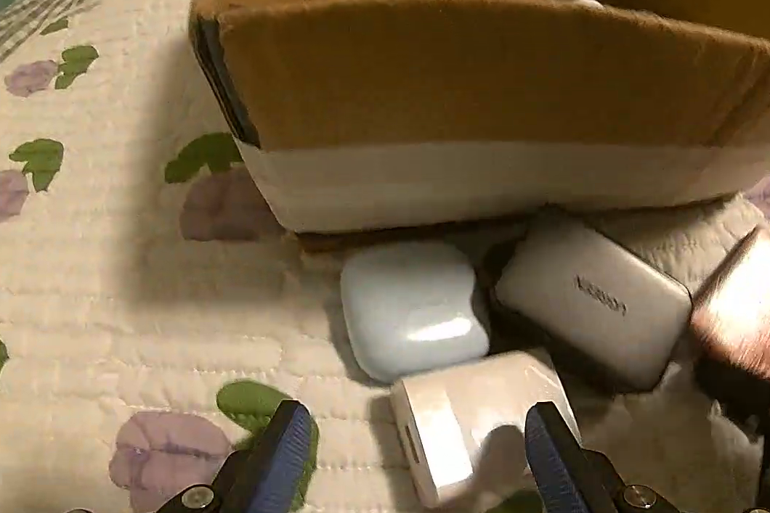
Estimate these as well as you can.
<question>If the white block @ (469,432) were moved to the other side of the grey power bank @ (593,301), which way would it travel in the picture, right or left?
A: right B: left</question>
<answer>A</answer>
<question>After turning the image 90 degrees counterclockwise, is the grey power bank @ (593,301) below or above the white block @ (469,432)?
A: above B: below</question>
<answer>A</answer>
